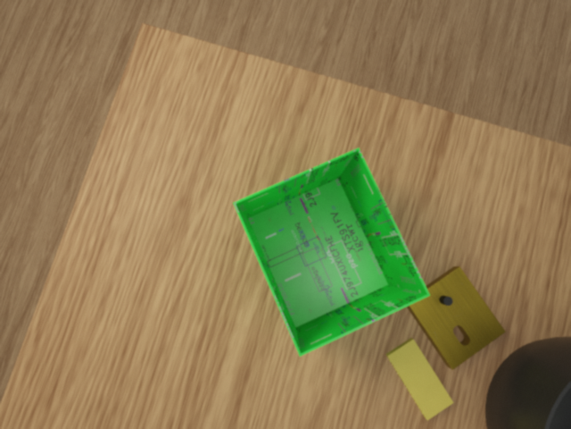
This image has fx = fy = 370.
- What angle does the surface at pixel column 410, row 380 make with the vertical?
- ~90 deg
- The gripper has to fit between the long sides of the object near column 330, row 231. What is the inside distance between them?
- ~0.106 metres
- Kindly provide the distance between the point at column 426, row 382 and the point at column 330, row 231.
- ~0.178 metres
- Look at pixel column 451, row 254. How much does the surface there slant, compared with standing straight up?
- ~90 deg
